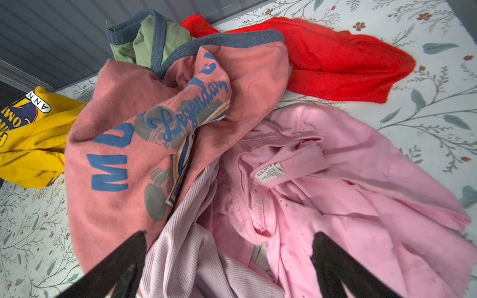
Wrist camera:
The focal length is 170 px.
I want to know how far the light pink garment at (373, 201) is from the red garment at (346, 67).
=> about 15.9 centimeters
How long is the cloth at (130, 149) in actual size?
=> about 25.6 centimeters
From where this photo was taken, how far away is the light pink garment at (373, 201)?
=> about 17.0 centimeters
